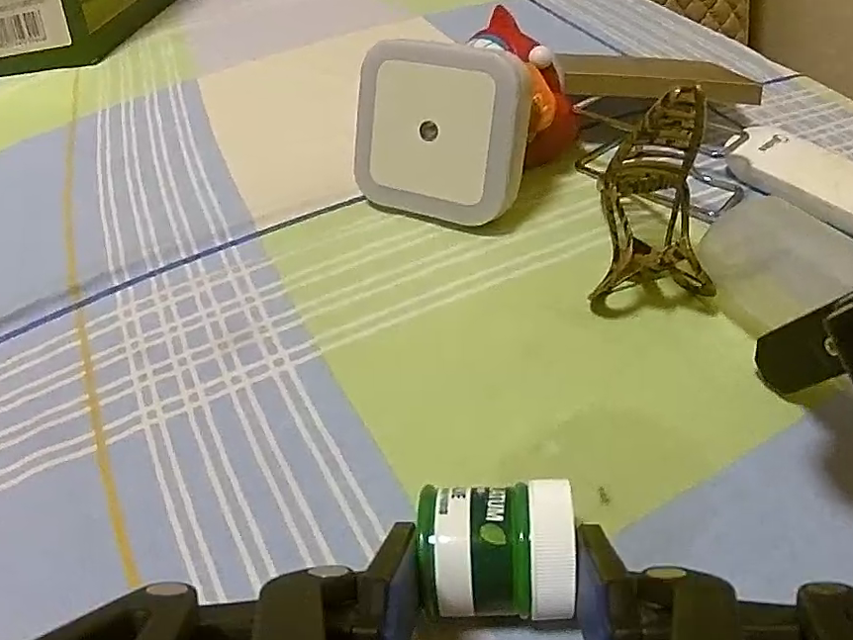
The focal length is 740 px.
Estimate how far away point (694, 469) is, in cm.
19.5
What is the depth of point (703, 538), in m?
0.180
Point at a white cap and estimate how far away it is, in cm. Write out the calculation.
Location: (553, 551)
Edge pixels: (550, 480), (554, 619)
Apparent size = √((554 - 550)² + (619 - 480)²) = 139 px
True size ≈ 2.9 cm
Distance from the camera = focal length × true size / apparent size = 740 × 2.9 / 139 = 15.4 cm
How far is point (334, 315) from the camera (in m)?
0.242
